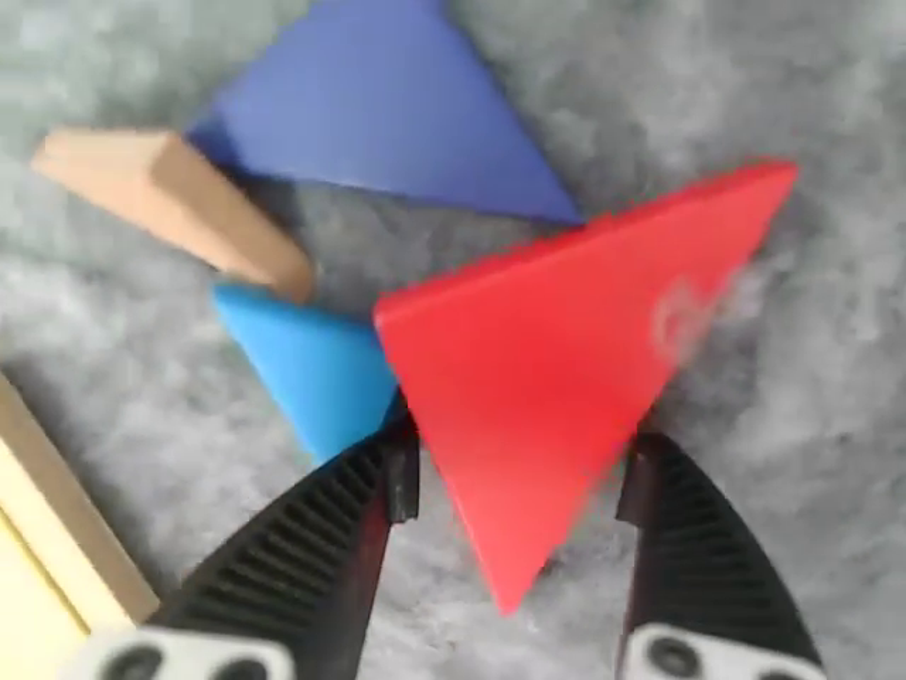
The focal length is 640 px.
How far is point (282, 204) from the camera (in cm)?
11.0
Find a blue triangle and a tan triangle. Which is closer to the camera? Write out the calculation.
Blue triangle: pixel (319, 361), depth ≈ 10.4 cm
Tan triangle: pixel (146, 176), depth ≈ 8.3 cm
Compare the depths: 8.3 < 10.4
Closer to the camera: tan triangle
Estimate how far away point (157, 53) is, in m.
0.102
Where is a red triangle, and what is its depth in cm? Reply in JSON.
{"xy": [532, 354], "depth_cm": 10.1}
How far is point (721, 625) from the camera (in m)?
0.079
